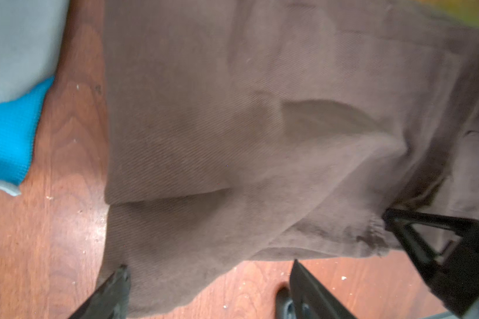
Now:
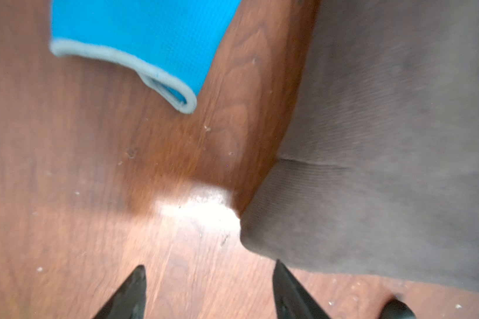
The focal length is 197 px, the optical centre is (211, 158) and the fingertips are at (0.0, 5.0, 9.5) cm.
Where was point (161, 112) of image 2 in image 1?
[0, 195]
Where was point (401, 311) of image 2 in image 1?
[285, 297]
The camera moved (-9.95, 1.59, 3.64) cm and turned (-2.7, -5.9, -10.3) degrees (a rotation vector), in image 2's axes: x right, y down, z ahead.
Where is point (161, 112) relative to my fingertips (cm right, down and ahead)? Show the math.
In image 1: (0, 195)
Lens distortion: small
Corrected for the turn = (0, 195) rotated by (2.7, 5.9, 10.3) degrees = (38, 150)
Shift in x = 38 - 161 = -123 px
Pixels from centre = 38 - 211 = -173 px
Depth = (focal length * move right - pixels from centre * move ahead) / shift = (197 * (-9.95) - (-173) * 3.64) / (-123) = (-1960.15 - (-629.72)) / (-123) = -1330.43 / (-123) = 10.8 cm
Right of the camera = (x - centre x) * depth / focal length = (161 - 211) * 10.8 / 197 = -2.7 cm
Down from the camera = (y - centre y) * depth / focal length = (112 - 158) * 10.8 / 197 = -2.5 cm
From the fingertips = (right, down, depth) - fingertips = (-2.7, -2.5, 10.8) - (0.0, 5.0, 9.5) = (-2.7, -7.5, 1.3) cm
Between the fingers? no
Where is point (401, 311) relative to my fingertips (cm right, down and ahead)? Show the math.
In image 1: (285, 297)
Lens distortion: small
Corrected for the turn = (285, 297) rotated by (2.7, 5.9, 10.3) degrees = (280, 301)
Shift in x = 280 - 401 = -121 px
Pixels from centre = 280 - 211 = 69 px
Depth = (focal length * move right - pixels from centre * move ahead) / shift = (197 * (-9.95) - 69 * 3.64) / (-121) = (-1960.15 - 251.16) / (-121) = -2211.31 / (-121) = 18.3 cm
Right of the camera ≈ 17.8 cm
Down from the camera ≈ 13.4 cm
From the fingertips = (right, down, depth) - fingertips = (17.8, 13.4, 18.3) - (0.0, 5.0, 9.5) = (17.8, 8.4, 8.8) cm
Between the fingers? no
